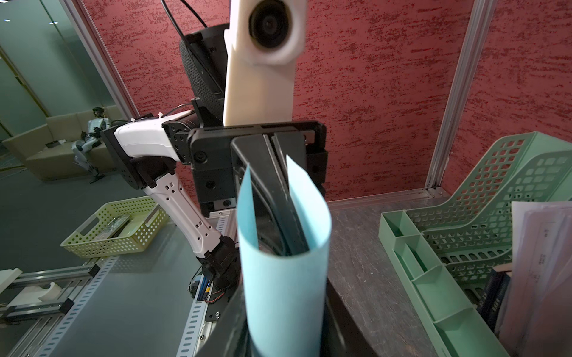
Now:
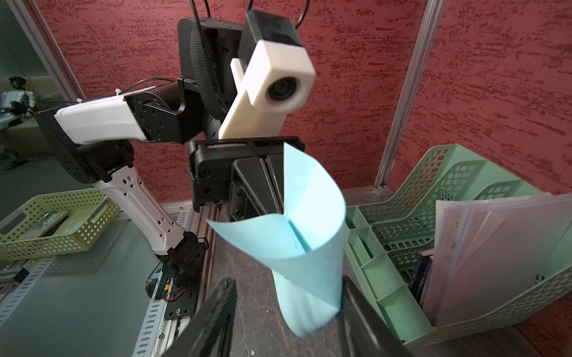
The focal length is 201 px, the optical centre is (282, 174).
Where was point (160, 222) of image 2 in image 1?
[198, 226]
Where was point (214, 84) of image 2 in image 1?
moved
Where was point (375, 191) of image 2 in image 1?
[425, 194]
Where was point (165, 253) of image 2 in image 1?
[203, 255]
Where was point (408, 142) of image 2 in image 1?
[466, 136]
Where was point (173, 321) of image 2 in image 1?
[213, 324]
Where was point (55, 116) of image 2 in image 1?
[115, 133]
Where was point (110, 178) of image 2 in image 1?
[155, 184]
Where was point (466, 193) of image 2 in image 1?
[555, 193]
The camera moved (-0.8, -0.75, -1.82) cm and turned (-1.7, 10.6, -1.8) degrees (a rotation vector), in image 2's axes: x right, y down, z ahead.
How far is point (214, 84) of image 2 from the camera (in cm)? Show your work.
Same point in image 1: it moved, so can't triangulate
Depth by eye ≈ 19.3 cm
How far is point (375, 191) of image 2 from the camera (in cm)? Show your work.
Same point in image 1: (425, 194)
Lens distortion: small
With the camera's turn undone = (425, 194) rotated by (1.7, -10.6, 1.8) degrees = (374, 190)
Shift in x = 374 - 375 = -1 px, too small to triangulate
Depth by eye ≈ 87.8 cm
